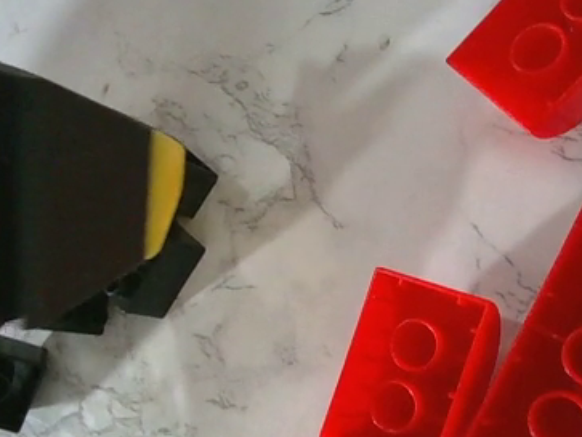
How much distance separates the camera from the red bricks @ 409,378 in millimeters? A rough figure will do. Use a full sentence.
The distance from the camera to the red bricks @ 409,378 is 153 mm.
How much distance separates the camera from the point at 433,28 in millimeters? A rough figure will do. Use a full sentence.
The distance from the camera to the point at 433,28 is 196 mm.
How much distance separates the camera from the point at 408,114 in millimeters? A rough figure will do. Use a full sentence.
The distance from the camera to the point at 408,114 is 194 mm.
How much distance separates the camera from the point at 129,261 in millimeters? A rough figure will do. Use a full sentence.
The distance from the camera to the point at 129,261 is 165 mm.
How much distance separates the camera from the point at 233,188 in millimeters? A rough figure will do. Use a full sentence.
The distance from the camera to the point at 233,188 is 227 mm.
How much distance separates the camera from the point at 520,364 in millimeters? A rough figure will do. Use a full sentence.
The distance from the camera to the point at 520,364 is 138 mm.
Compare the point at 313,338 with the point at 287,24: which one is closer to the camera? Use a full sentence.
Comparing the point at 313,338 with the point at 287,24, the nearer to the camera is the point at 313,338.
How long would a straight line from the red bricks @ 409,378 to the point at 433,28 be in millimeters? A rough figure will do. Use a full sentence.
The real-world distance between the red bricks @ 409,378 and the point at 433,28 is approximately 107 mm.
